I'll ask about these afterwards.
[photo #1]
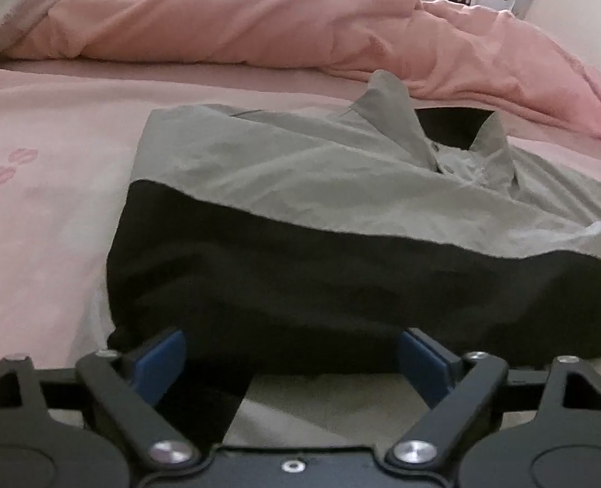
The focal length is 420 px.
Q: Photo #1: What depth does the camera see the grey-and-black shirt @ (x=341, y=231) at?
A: around 24.1 centimetres
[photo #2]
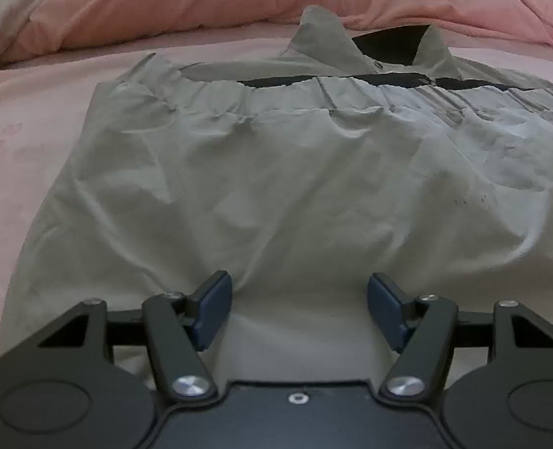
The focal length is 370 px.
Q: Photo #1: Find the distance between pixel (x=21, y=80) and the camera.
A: around 34.6 centimetres
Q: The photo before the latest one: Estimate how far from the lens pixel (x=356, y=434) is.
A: around 14.9 centimetres
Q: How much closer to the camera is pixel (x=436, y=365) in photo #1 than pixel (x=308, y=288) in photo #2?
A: 3.8 centimetres
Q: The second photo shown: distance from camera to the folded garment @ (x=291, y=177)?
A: around 18.7 centimetres
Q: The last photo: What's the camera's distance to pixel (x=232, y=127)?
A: around 21.5 centimetres
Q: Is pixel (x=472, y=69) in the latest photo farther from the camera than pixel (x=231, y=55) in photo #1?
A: no
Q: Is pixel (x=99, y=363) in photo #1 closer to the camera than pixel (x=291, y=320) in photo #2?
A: yes
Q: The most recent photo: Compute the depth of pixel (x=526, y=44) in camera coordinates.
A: around 57.7 centimetres
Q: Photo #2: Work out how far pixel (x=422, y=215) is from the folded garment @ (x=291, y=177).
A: around 7.0 centimetres
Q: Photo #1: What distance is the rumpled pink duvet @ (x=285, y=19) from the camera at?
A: around 48.2 centimetres
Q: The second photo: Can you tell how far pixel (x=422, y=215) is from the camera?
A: around 16.5 centimetres
